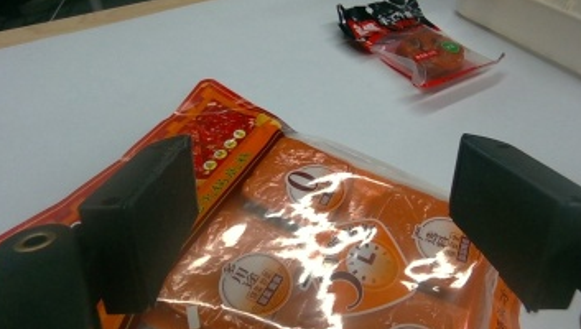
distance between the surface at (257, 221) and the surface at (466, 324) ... 4.6in
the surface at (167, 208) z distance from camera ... 3.4in
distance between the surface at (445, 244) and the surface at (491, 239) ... 4.3in
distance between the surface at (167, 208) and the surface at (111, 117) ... 8.9in
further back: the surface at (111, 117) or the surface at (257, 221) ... the surface at (111, 117)
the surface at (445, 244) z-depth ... 7.5in
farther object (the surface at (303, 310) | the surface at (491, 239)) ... the surface at (303, 310)
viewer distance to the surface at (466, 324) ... 6.4in
